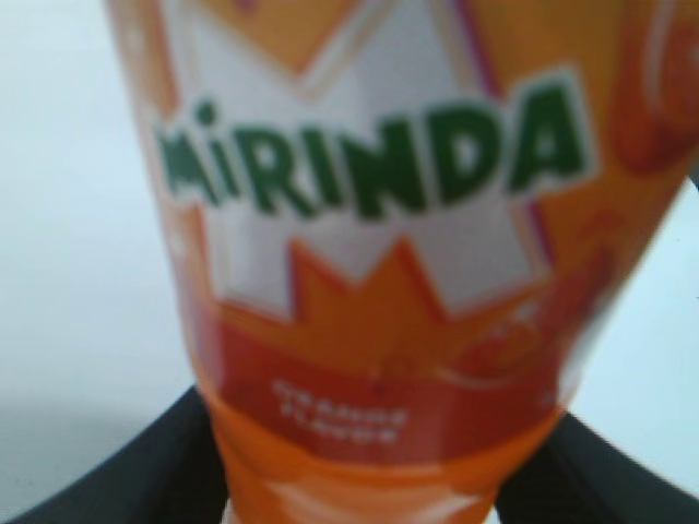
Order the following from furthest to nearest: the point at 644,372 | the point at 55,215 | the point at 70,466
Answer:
1. the point at 55,215
2. the point at 644,372
3. the point at 70,466

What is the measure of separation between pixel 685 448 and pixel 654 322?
0.168ft

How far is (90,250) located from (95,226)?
0.048 ft

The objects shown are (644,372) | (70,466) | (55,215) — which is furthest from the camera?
(55,215)

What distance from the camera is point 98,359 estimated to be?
0.181 metres

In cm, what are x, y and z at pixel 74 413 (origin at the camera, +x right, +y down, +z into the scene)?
(-8.4, 5.2, 16.6)

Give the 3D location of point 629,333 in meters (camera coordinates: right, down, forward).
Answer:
(0.104, 0.033, 0.201)

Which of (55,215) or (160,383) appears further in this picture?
(55,215)

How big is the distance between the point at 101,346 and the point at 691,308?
0.220 meters

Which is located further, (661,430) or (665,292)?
(665,292)

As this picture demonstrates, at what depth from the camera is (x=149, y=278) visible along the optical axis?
8.24 inches

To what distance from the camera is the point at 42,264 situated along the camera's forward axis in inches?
8.33

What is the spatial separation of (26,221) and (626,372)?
0.242m

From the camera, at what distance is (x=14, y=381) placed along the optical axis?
0.173 meters

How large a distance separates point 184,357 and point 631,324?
16.4cm

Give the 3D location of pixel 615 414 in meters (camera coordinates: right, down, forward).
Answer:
(0.086, 0.055, 0.176)

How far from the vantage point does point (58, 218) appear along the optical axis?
23.1cm

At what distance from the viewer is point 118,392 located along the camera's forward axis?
0.172m

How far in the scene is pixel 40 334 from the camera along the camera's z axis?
0.187 meters

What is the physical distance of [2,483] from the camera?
150mm

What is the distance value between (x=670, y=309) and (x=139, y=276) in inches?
8.12

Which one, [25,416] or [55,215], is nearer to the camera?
[25,416]

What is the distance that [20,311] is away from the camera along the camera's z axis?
0.194m
